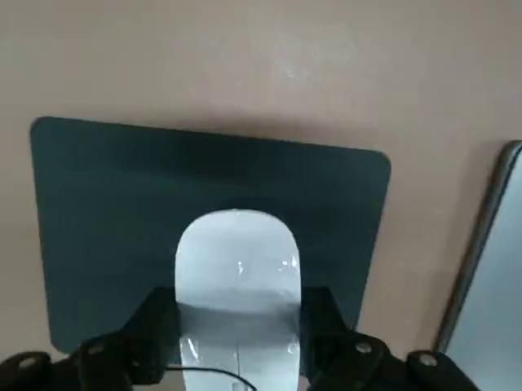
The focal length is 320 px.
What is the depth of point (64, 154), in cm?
18.3
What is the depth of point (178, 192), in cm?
18.8
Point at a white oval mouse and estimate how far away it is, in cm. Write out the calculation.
Position in the image: (238, 274)
Edges: (177, 300), (300, 300)
Size in the image = 300 - 177 = 123 px
True size ≈ 5.2 cm
Depth = focal length · true size / size in the image = 320 · 5.2 / 123 = 13.5 cm
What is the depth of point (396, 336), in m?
0.217
